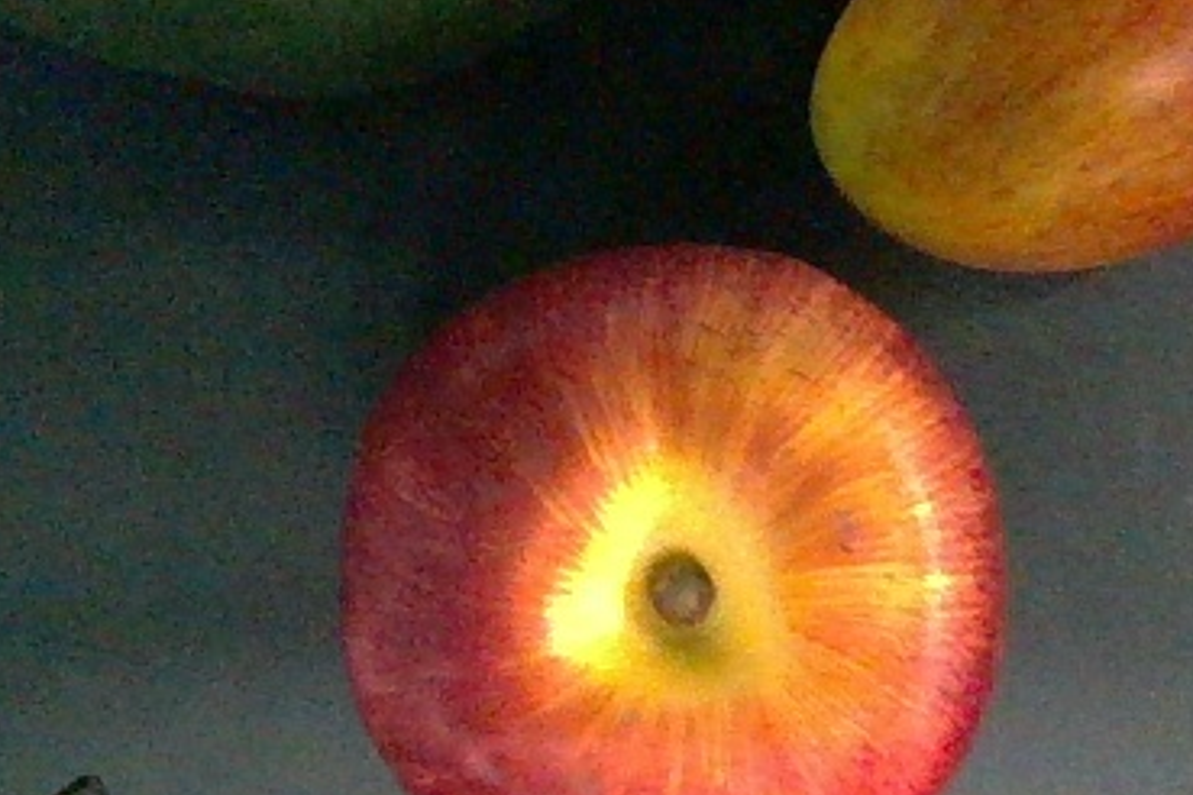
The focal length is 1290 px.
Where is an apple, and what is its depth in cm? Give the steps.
Location: (674, 593)
Opposite edges: (344, 589), (1000, 589)
Span in pixels = 1000 - 344 = 656 px
Physical span: about 6.9 cm
Distance from the camera = focal length * physical span / span in pixels = 1290 * 6.9 / 656 = 13.6 cm
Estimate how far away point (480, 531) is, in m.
0.13
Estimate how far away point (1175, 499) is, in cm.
19.6
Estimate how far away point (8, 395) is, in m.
0.20
